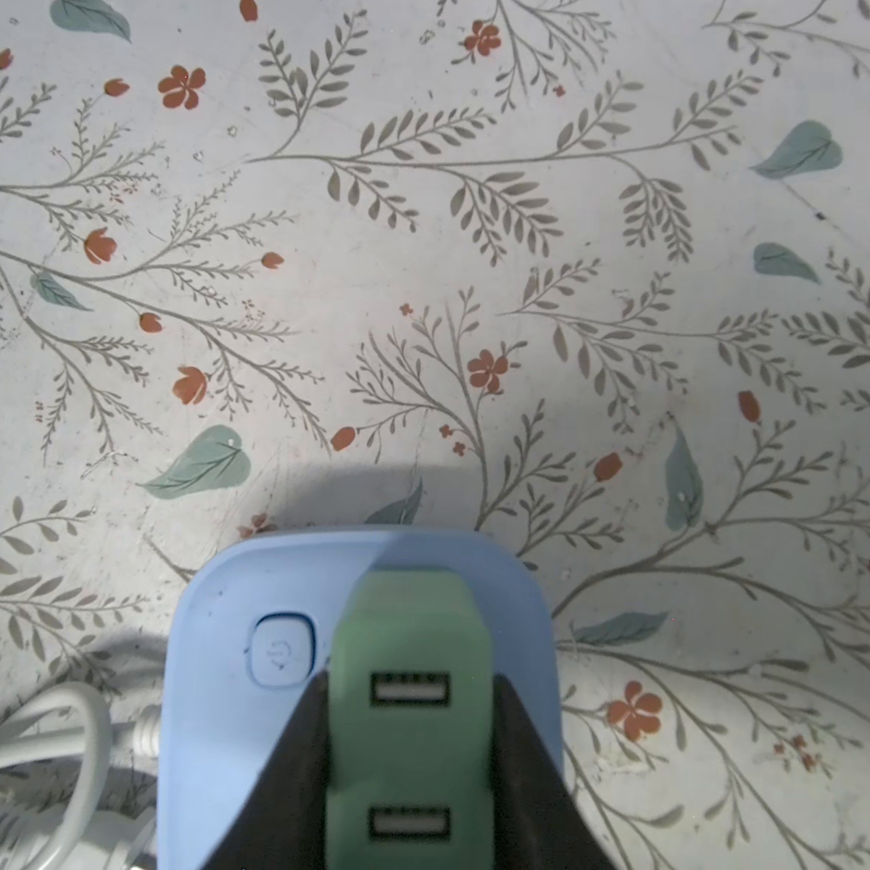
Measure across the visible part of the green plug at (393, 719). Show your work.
Real size ≈ 2.5 cm
Edge pixels: (328, 719), (491, 719)
Size in pixels = 491 - 328 = 163 px
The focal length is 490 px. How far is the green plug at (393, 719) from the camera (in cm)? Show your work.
Depth = focal length × real size / size in pixels = 490 × 2.5 / 163 = 7.5 cm
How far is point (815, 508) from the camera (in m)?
0.15
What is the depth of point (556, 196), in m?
0.17
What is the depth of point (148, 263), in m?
0.16
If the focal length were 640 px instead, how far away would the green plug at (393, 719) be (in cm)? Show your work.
Depth = focal length × real size / size in pixels = 640 × 2.5 / 163 = 9.8 cm
